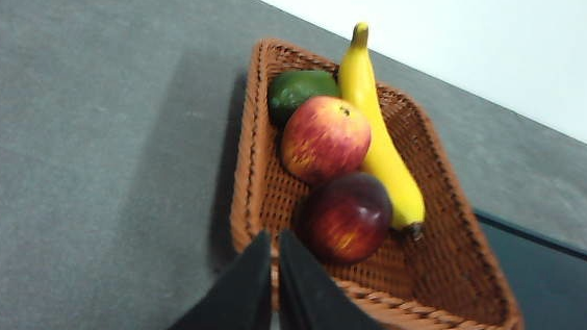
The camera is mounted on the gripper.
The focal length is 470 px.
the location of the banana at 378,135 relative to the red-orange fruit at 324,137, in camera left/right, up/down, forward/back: 5.5 centimetres right, 0.1 centimetres up and 6.5 centimetres forward
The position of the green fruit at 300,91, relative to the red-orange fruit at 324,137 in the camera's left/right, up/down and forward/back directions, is 1.5 centimetres left, 4.1 centimetres up and 5.8 centimetres forward.
